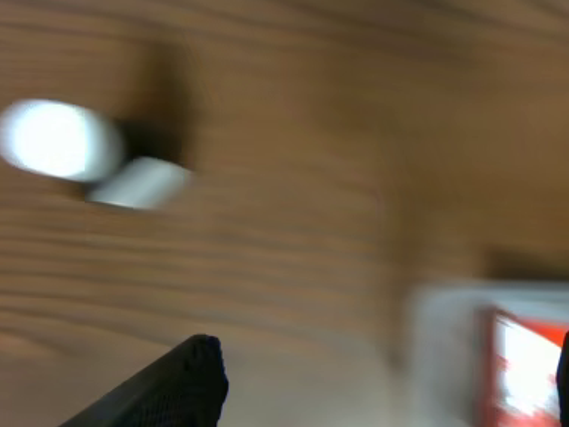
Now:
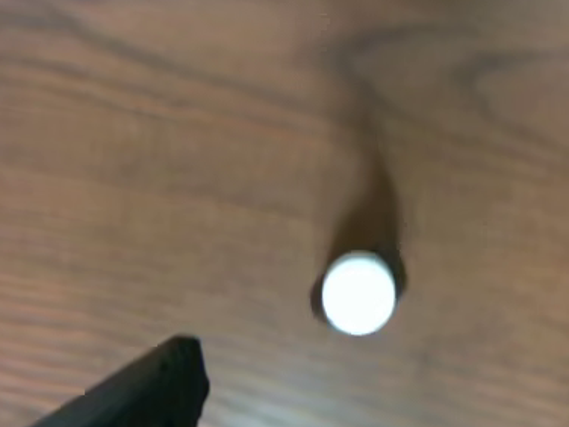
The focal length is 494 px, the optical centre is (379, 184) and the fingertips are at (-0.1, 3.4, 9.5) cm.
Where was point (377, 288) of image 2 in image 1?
[69, 126]
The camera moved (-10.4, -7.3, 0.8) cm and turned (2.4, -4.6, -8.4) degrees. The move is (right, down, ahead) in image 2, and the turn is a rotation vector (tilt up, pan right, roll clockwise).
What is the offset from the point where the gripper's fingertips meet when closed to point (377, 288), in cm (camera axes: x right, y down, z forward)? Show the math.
In image 1: (69, 126)
Lens distortion: small
Without the rotation = (69, 126) rotated by (-2.4, 4.6, 8.4) degrees = (133, 109)
Disparity in x = 133 - 377 = -244 px
Pixels from centre = 133 - 379 = -246 px
Depth = (focal length * move right - pixels from centre * move ahead) / disparity = (494 * (-10.4) - (-246) * 0.8) / (-244) = (-5137.6 - (-196.8)) / (-244) = -4940.8 / (-244) = 20.2 cm
Right of the camera = (x - centre x) * depth / focal length = (377 - 379) * 20.2 / 494 = -0.1 cm
Down from the camera = (y - centre y) * depth / focal length = (288 - 184) * 20.2 / 494 = 4.3 cm
Offset = (right, down, depth) - fingertips = (-0.1, 4.3, 20.2) - (-0.1, 3.4, 9.5) = (0.0, 0.9, 10.7) cm
Would closing now pinch that exact spot? no
